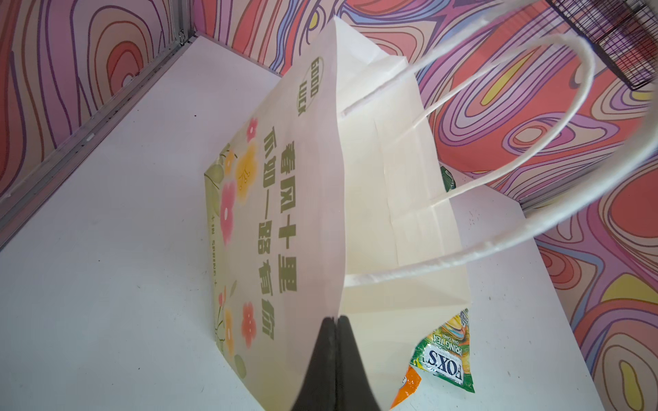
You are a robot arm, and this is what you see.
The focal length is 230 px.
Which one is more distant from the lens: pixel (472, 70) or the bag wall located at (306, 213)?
Pixel (472, 70) lies farther out.
